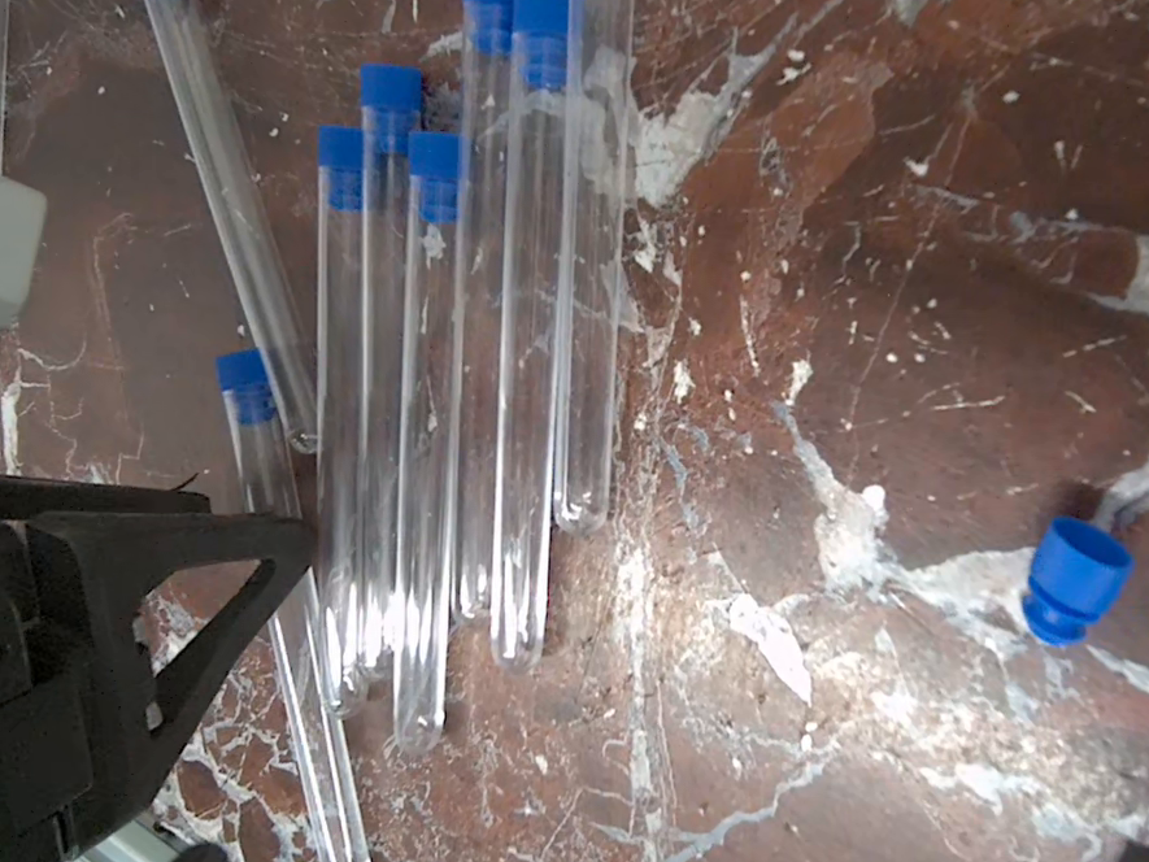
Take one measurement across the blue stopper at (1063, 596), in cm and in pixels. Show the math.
Physical size ≈ 2.3 cm
Edges: (1040, 638), (1101, 530)
Size in pixels = √((1101 − 1040)² + (638 − 530)²) = 124 px
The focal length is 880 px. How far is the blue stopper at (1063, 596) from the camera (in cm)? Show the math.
Depth = focal length × physical size ÷ size in pixels = 880 × 2.3 ÷ 124 = 16.3 cm
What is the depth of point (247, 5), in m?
0.263
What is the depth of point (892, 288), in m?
0.186
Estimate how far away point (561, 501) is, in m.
0.224
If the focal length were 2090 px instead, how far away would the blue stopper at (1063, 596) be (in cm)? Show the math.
Depth = focal length × physical size ÷ size in pixels = 2090 × 2.3 ÷ 124 = 38.8 cm
